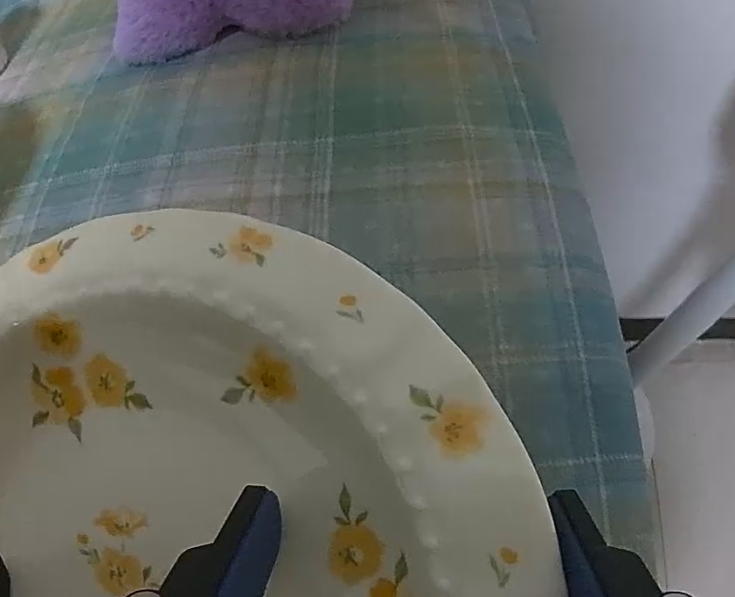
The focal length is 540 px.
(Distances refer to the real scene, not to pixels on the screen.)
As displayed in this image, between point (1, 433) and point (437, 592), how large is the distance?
0.130m

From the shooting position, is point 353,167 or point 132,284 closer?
point 132,284

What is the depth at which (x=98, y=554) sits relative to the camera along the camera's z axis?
120 mm

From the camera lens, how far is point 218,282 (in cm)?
12.6

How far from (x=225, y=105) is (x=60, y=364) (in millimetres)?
125

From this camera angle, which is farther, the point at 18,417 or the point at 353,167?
the point at 353,167

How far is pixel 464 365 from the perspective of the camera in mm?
112

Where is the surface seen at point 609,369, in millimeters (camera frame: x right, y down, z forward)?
(69, 19, 143)

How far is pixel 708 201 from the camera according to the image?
0.547m

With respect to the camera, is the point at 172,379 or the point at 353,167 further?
the point at 353,167

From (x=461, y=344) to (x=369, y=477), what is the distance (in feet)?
0.177

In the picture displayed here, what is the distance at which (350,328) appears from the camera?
0.388 feet

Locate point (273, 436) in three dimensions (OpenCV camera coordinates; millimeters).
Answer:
(-23, 33, 126)

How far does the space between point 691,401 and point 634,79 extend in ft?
2.224

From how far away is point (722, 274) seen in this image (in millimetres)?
415

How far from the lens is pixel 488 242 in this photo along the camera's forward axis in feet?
0.545

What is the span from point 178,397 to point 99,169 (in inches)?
4.69

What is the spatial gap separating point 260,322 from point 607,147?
19.11 inches

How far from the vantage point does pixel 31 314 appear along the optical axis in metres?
0.129

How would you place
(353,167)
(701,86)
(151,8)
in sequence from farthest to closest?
(701,86) > (151,8) > (353,167)

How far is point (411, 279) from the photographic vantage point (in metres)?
0.161

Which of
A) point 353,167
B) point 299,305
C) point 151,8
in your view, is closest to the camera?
point 299,305

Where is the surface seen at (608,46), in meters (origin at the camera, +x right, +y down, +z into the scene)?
(0.196, -0.218, 0.386)
